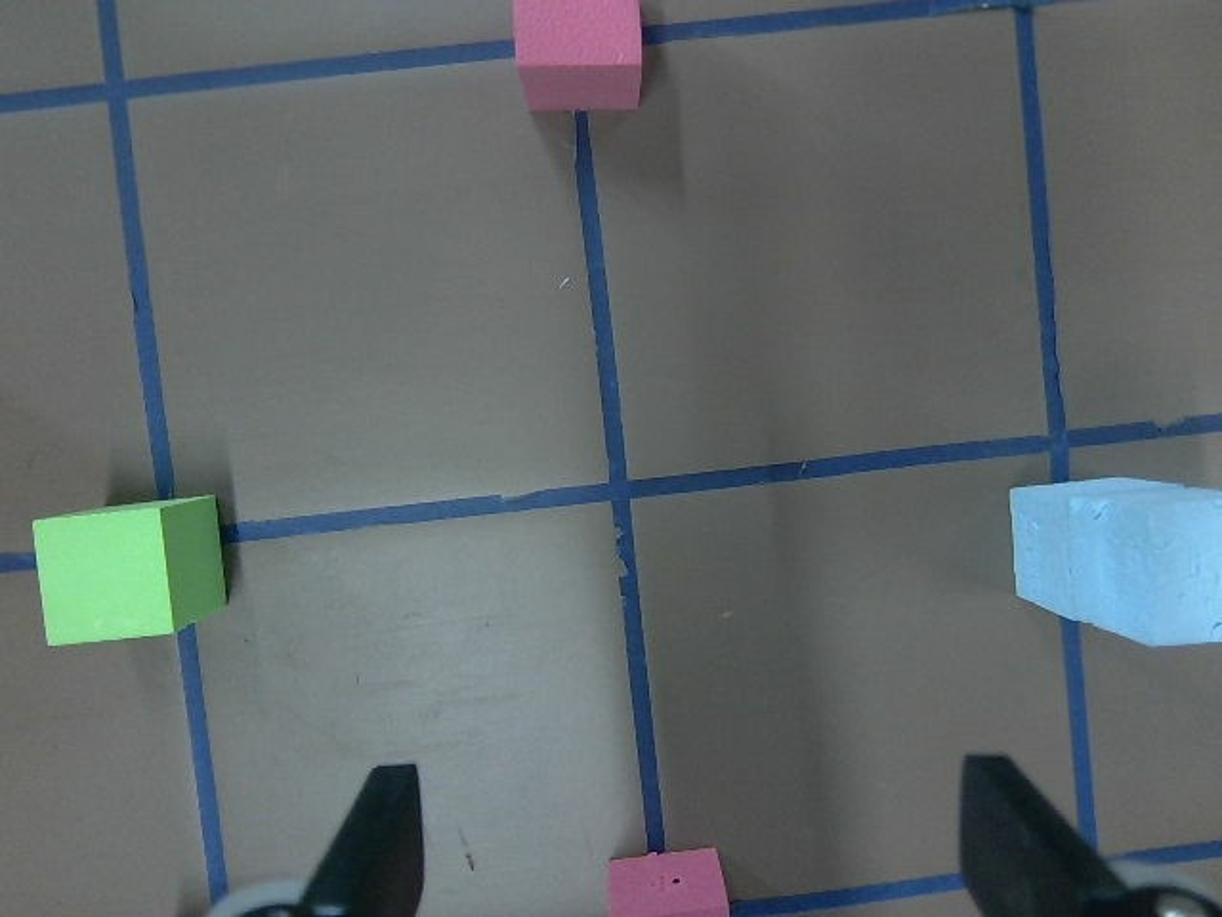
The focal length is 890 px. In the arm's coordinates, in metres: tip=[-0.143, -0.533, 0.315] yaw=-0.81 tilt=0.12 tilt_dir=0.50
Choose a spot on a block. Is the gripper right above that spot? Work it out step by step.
Block: pixel (125, 572)
Spot straight below the gripper: (626, 569)
Offset right in the picture ≈ -0.237 m
Offset up in the picture ≈ 0.012 m
Picture right, in the arm's axes = (cos(yaw), sin(yaw)) = (cos(-0.81), sin(-0.81)) = (0.689, -0.724)
Picture up, in the arm's axes = (-sin(yaw), cos(yaw)) = (0.724, 0.689)
Move = offset right × picture right + offset up × picture up = -0.237 × (0.689, -0.724) + 0.012 × (0.724, 0.689) = (-0.155, 0.180) m
New position = tip + move = (-0.143, -0.533) + (-0.155, 0.180) = (-0.298, -0.353) m
Distance to move = √((-0.155)² + 0.180²) = 0.238 m
Lined up (within 0.02 m)? 0.238 ≥ 0.02, so no
